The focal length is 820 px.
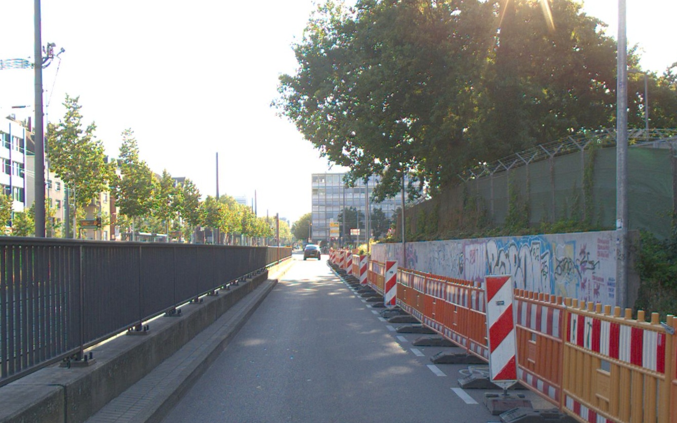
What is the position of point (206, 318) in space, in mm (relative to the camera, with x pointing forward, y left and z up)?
(13655, 2227, -1721)

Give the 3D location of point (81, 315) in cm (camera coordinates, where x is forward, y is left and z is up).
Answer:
(671, 213, -82)

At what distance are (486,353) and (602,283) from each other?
3.81 meters

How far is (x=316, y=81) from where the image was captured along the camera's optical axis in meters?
46.2

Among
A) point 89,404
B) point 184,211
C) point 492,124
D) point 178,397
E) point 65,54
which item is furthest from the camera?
point 184,211

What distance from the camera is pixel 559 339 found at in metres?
7.82

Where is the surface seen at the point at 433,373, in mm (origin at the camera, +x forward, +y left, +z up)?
(10447, -1224, -1981)

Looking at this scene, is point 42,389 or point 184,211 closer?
point 42,389

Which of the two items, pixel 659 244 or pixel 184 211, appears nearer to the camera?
pixel 659 244

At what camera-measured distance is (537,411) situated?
299 inches

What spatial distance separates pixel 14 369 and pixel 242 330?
33.9 feet

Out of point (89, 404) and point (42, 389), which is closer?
point (42, 389)

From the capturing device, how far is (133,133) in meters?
40.6

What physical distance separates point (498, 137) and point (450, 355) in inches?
1000

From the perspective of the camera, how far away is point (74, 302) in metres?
6.64

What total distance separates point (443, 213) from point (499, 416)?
32839 mm

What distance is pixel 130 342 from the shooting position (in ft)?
27.6

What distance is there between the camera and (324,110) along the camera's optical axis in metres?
45.9

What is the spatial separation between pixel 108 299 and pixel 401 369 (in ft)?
14.8

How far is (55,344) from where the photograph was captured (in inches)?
240

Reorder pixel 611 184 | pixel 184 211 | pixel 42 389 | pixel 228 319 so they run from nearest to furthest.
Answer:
pixel 42 389
pixel 228 319
pixel 611 184
pixel 184 211

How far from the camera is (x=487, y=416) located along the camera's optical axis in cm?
781

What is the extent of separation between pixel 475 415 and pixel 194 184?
53.9 metres
